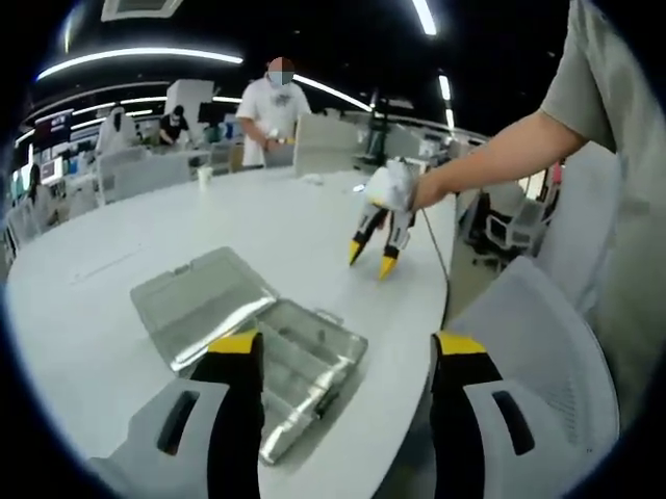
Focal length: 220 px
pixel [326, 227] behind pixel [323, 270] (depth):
191 mm
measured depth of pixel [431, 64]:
2692 mm
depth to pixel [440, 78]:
3021 mm
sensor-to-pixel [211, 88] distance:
3147 mm
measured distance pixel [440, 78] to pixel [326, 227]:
4335 mm
